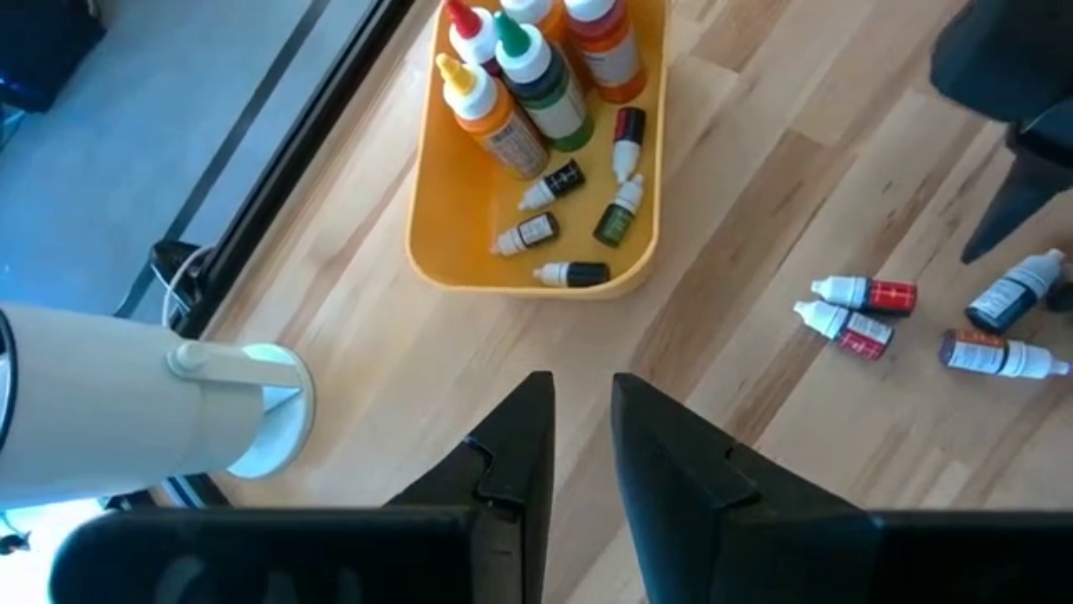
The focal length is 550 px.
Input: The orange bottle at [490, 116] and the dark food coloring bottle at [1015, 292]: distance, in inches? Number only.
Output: 11
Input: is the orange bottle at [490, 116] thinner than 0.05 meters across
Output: Yes.
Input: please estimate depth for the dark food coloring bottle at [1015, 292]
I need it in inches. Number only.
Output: 10
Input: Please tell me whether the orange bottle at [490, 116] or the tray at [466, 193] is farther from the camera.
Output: tray
